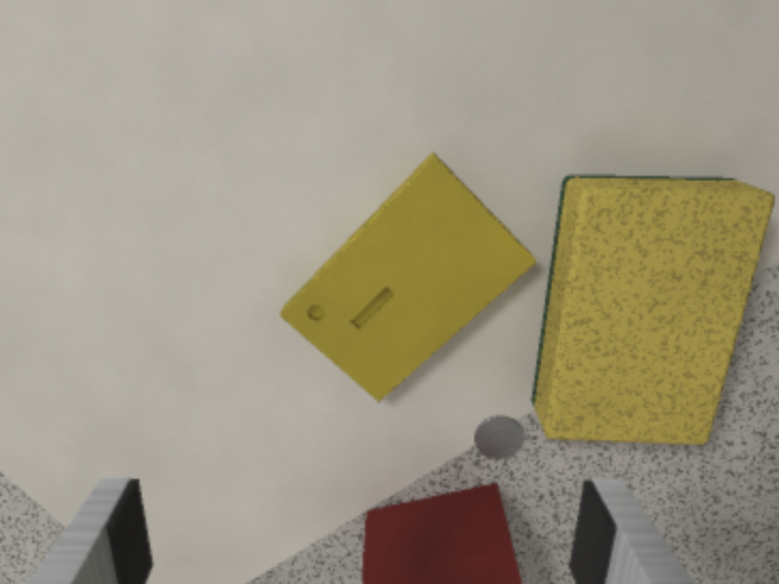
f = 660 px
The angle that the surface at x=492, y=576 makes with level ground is 0°.
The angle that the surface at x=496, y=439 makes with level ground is 0°.
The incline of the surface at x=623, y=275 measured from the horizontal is 0°.
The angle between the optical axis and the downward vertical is 19°.
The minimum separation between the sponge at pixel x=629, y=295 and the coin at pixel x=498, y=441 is 1.2 cm.
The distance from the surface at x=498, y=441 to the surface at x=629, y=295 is 9.8 cm.
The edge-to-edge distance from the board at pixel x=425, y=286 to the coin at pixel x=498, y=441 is 4.6 cm.
